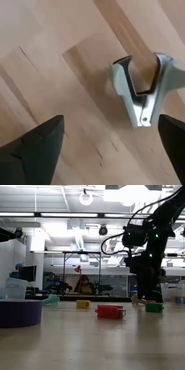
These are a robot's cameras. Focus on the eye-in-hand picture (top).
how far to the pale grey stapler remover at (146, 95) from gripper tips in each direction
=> 1.0 inches right, 0.4 inches up and 0.7 inches forward.
